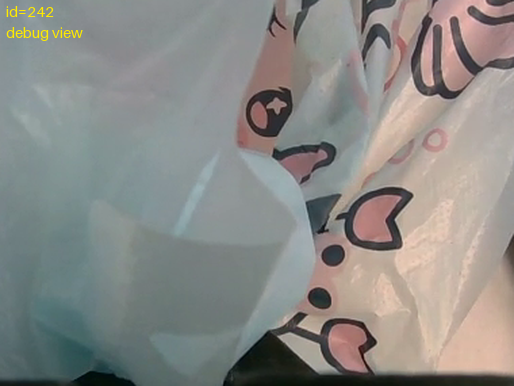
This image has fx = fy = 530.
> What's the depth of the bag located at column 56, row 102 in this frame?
134 millimeters or so.
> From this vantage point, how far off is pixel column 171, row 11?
Approximately 146 millimeters.
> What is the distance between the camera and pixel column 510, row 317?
Maybe 358 millimeters.
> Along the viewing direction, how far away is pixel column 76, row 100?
The depth is 135 millimeters.
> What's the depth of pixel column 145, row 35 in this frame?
Somewhere near 144 millimeters.
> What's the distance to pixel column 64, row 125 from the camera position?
Around 132 millimeters.
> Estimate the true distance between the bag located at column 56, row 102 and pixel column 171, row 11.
Roughly 40 millimeters.
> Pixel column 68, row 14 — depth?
140 millimeters, roughly.
